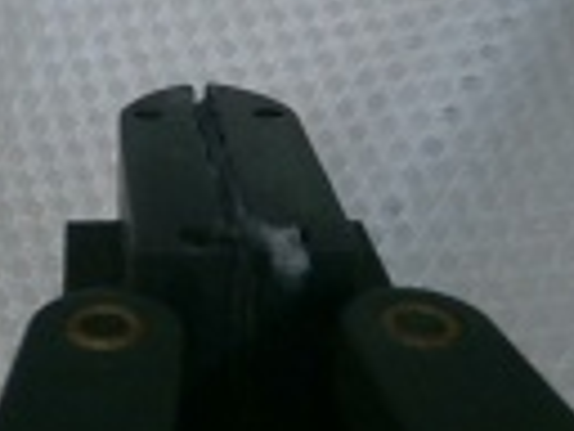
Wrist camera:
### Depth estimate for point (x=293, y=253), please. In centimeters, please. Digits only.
8.3

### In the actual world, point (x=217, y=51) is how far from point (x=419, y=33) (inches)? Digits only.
1.2

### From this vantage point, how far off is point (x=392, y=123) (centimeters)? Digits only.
15.0

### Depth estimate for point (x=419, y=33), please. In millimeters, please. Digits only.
153

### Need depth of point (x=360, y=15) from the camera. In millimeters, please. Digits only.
154

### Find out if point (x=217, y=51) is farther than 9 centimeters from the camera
Yes.

